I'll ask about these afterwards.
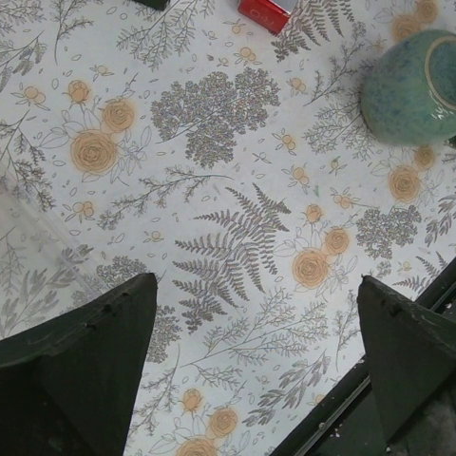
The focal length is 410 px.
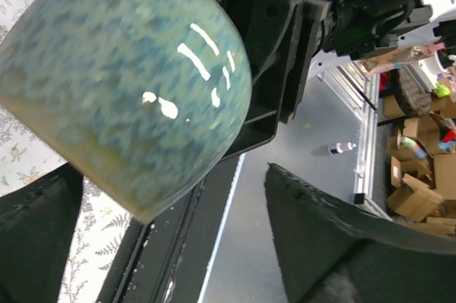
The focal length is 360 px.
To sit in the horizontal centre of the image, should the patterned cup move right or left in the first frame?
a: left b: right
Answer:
a
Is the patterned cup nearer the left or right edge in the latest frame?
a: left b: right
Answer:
a
